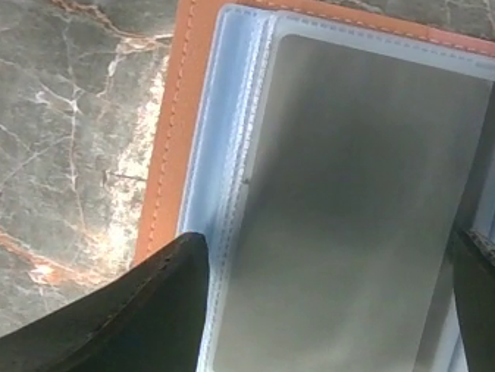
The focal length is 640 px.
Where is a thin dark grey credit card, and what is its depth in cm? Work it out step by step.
Pixel: (376, 125)
Opposite edges: (246, 202), (444, 249)
Span in pixels = sqrt((444 - 246)^2 + (249 - 202)^2) = 204 px
Physical span ≈ 4.9 cm
Distance = focal length * physical span / span in pixels = 640 * 4.9 / 204 = 15.4 cm
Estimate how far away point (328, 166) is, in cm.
15.1
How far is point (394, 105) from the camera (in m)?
0.147
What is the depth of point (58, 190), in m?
0.165
